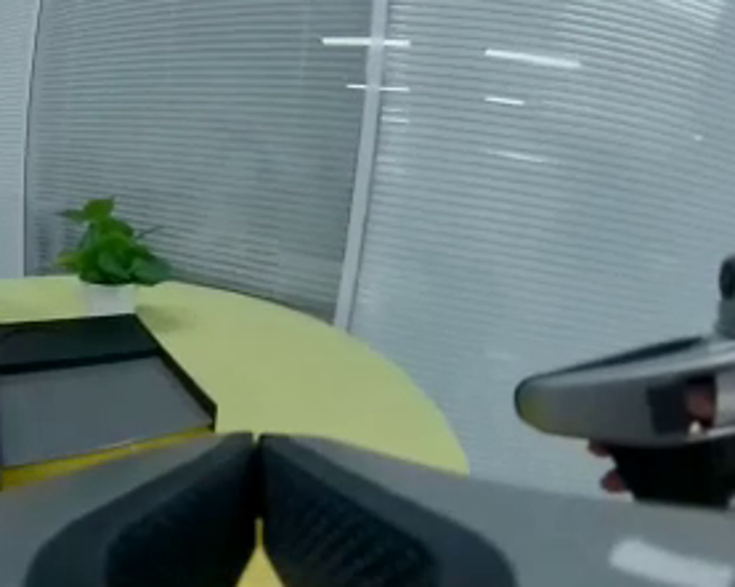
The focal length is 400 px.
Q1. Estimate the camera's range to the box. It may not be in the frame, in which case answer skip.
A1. Around 34.8 cm

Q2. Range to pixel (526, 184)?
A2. Around 86.7 cm

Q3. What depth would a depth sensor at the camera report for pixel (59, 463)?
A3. Around 24.7 cm

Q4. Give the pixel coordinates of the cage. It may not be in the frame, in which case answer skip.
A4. skip

